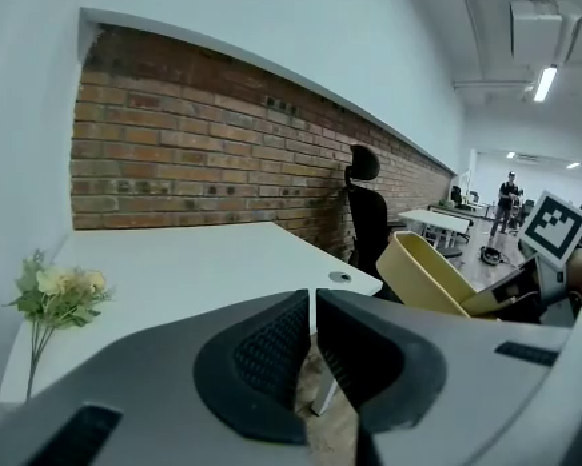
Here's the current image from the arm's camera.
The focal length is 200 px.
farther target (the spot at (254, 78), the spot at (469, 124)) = The spot at (469, 124)
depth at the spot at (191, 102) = 60 cm
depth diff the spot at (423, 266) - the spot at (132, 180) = -32 cm
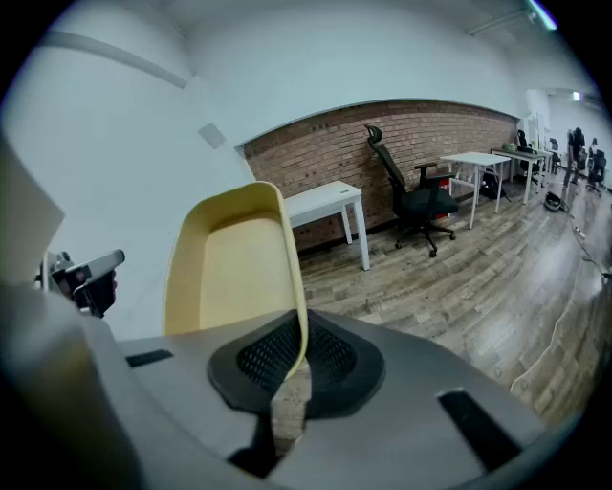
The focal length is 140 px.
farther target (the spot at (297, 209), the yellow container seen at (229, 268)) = The spot at (297, 209)
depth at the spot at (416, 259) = 117 cm
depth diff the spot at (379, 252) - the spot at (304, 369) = 64 cm
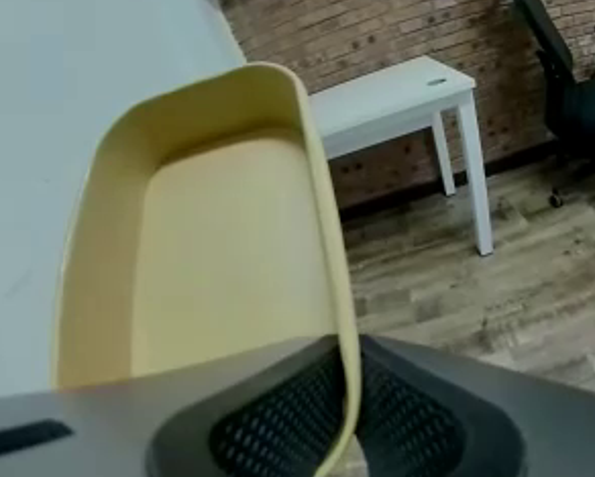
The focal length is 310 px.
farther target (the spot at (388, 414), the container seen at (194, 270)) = The container seen at (194, 270)
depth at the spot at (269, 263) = 15 cm
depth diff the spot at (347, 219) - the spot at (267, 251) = 165 cm
